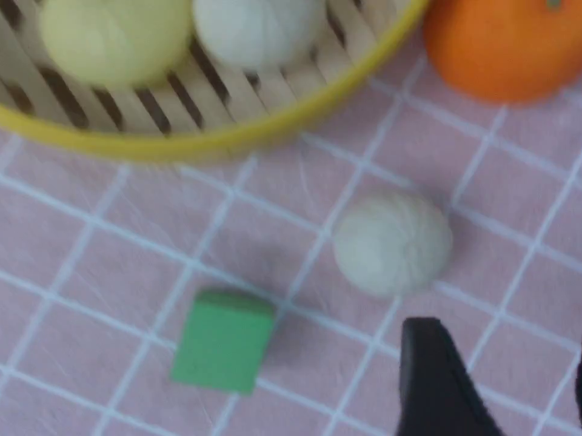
What's the camera depth reading for the surface at [455, 45]? Report lengths in cm. Number only.
Answer:
24.2
Would you say the surface at [535, 336] sits under 68 cm away from the camera?
Answer:
yes
What's the range from the camera to the surface at [275, 206]? Report lengths in cm. Number only.
Answer:
26.2
Not the pixel distance, the real one: how far is the surface at [535, 336] from the surface at [242, 174]? Report lengths in cm. Number only.
Answer:
16.5
nearer the camera? the surface at [33, 154] or the surface at [462, 368]
Answer:
surface at [462, 368]
Distance of the surface at [242, 174] from the lens? Report lengths in cm. Number only.
Answer:
26.0
If I'm looking through this camera, how far away is the surface at [231, 108]? Report lengths in cm. Number only.
Answer:
24.6
